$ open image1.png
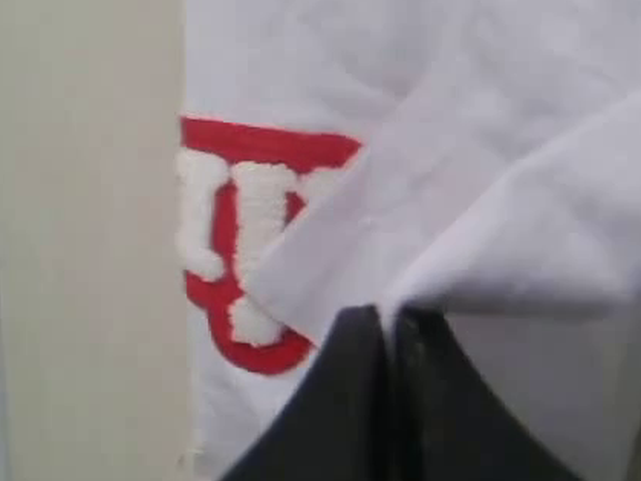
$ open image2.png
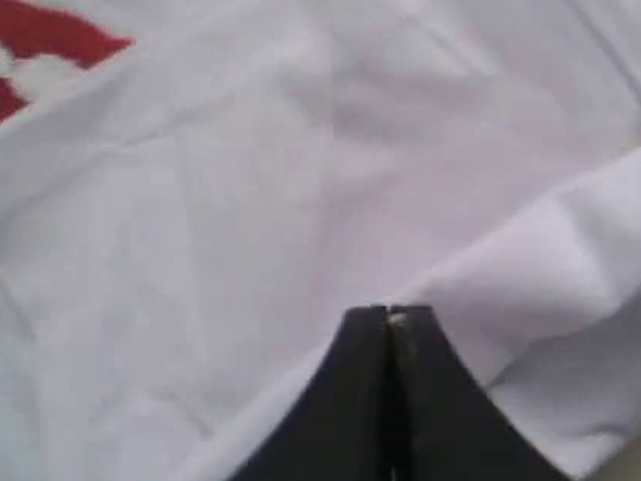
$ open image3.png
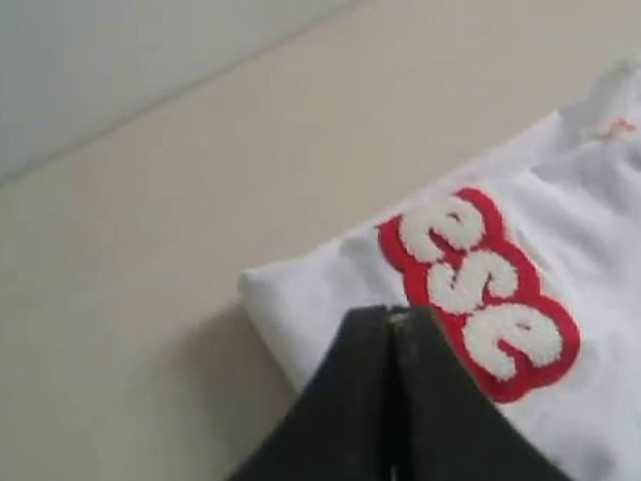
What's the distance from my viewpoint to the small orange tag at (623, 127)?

466 millimeters.

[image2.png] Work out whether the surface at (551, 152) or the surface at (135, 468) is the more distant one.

The surface at (135, 468).

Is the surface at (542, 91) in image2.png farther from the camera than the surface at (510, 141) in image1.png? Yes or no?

No.

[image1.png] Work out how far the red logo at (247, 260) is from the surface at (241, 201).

21 millimeters.

